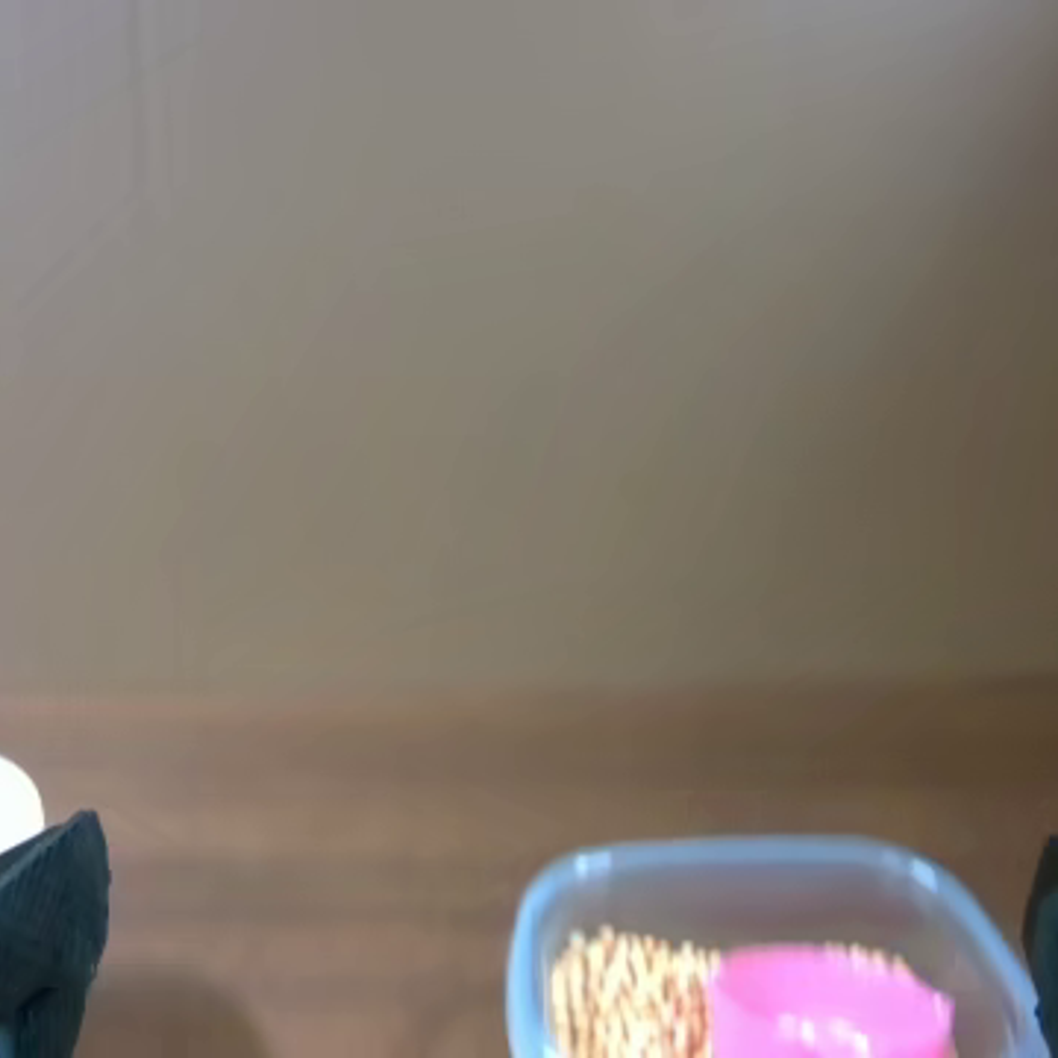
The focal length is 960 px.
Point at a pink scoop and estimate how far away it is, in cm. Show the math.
Location: (803, 1000)
Edge pixels: (709, 1002), (950, 1002)
Span in the image = 950 - 709 = 241 px
Physical span ≈ 7.7 cm
Distance from the camera = focal length · physical span / span in the image = 960 · 7.7 / 241 = 30.7 cm
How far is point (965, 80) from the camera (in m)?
0.555
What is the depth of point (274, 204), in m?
0.554
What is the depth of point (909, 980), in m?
0.316
